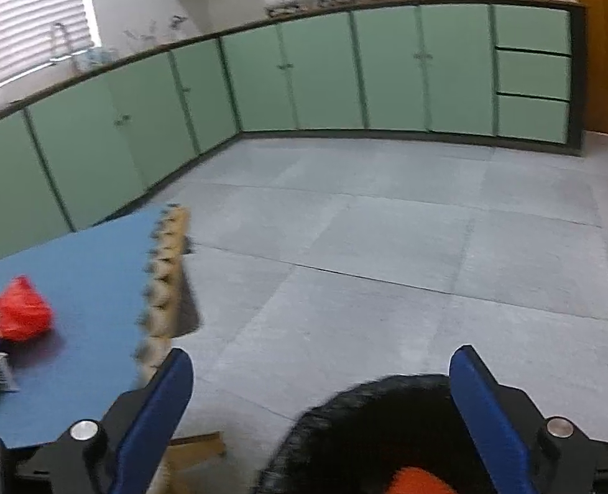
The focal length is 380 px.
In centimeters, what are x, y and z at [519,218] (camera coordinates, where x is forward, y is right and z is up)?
(120.5, 76.4, 10.3)

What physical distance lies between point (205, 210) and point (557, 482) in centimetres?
175.5

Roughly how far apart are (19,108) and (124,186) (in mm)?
709

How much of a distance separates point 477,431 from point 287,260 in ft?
3.872

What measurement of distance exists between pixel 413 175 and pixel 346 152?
19.54 inches

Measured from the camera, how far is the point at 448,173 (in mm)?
1587

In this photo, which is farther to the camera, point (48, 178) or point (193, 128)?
point (193, 128)

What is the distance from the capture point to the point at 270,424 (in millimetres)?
754

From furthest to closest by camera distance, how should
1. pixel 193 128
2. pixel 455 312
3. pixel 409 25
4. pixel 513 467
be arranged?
pixel 193 128
pixel 409 25
pixel 455 312
pixel 513 467

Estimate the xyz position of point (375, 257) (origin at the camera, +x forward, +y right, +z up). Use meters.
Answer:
(1.184, 0.223, -0.033)

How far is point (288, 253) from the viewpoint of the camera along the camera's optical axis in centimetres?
129.2

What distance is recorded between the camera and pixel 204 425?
0.773 metres

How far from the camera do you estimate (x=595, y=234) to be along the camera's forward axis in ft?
3.392

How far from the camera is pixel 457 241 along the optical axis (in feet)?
3.831

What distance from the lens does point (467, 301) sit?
94.0cm

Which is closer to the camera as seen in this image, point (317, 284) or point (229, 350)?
point (229, 350)

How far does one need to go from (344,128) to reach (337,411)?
1922 millimetres

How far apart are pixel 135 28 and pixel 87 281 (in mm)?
2502

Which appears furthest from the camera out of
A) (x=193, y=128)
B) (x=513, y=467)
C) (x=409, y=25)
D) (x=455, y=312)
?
(x=193, y=128)

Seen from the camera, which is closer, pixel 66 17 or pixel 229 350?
pixel 229 350

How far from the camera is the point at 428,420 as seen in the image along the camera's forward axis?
1.473 ft

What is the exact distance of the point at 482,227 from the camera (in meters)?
1.210

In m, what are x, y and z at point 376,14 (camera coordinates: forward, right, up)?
(1.648, 0.352, 1.175)
